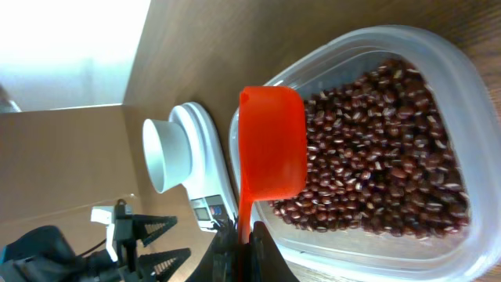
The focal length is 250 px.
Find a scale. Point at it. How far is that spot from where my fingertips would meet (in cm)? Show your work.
Where the fingertips would meet: at (247, 233), depth ≈ 9.5 cm
Scale: at (206, 183), depth ≈ 40.2 cm
Ahead = object depth − fingertip depth = 40.2 − 9.5 = 30.7 cm
Right of the fingertips ≈ -6.6 cm
Down from the fingertips ≈ 3.4 cm
Total distance = √(ahead² + right² + down²) = √(30.7² + (-6.6)² + 3.4²) = 31.6 cm
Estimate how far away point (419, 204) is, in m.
0.129
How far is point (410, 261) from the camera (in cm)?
11.2
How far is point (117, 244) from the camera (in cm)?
37.8
